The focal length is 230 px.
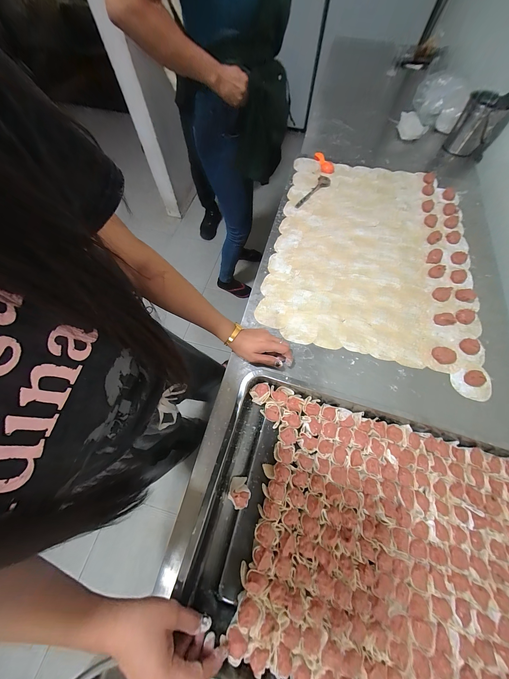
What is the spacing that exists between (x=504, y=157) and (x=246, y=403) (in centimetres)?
128.3

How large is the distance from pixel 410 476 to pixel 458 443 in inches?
4.50

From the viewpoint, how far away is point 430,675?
0.972 ft

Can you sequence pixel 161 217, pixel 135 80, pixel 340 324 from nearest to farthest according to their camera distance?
pixel 340 324
pixel 135 80
pixel 161 217

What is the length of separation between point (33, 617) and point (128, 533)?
873 millimetres

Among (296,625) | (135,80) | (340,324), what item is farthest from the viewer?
(135,80)

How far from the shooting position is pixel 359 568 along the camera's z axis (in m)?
0.33

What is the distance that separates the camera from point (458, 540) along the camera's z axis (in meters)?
0.35

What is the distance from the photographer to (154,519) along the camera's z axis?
1.00m

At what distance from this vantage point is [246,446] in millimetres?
423

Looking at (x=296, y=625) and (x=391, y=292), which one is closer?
(x=296, y=625)

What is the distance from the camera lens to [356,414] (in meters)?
0.42

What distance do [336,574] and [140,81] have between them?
2.03 metres

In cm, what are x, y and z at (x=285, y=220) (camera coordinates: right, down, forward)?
(9.1, -34.5, 64.6)

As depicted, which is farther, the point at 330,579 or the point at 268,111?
the point at 268,111

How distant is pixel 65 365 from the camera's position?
0.513ft

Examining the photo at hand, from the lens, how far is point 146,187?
5.484 ft

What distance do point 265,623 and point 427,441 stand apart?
35.8cm

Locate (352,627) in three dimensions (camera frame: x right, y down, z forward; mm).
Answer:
(128, 376, 309)

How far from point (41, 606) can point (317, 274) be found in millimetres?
689

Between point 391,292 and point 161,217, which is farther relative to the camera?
point 161,217

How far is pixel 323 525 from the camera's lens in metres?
0.36

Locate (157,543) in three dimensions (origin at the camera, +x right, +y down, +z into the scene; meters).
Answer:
(-0.383, 0.804, 0.929)
